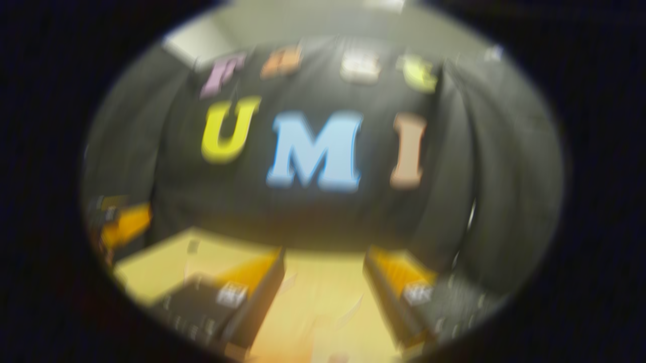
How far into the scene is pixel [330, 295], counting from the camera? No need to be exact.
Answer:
About 38 centimeters.
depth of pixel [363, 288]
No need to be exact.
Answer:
About 42 centimeters.
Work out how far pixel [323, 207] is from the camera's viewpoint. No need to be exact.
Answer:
About 60 centimeters.
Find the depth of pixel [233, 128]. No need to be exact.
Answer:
About 59 centimeters.
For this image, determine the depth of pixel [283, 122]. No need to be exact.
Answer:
About 58 centimeters.
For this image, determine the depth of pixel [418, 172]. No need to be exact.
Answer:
About 56 centimeters.
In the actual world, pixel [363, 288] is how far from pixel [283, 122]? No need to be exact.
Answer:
About 75 centimeters.
